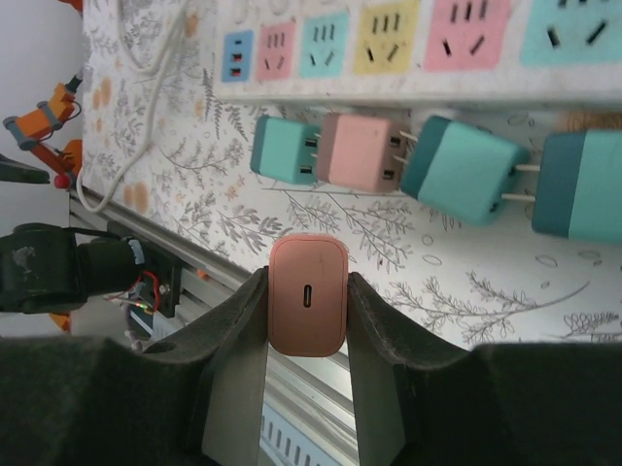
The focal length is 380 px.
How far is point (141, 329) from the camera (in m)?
0.497
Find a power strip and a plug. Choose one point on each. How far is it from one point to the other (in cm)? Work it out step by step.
Power strip: pixel (484, 53), depth ≈ 15.8 cm
Plug: pixel (284, 145), depth ≈ 25.1 cm
Difference across the image ≈ 9.2 cm
Depth difference = 25.1 − 15.8 = 9.3 cm
Total distance = √(difference across the image² + depth difference²) = √(9.2² + 9.3²) = 13.1 cm
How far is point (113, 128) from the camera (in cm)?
52.2
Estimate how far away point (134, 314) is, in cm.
50.9
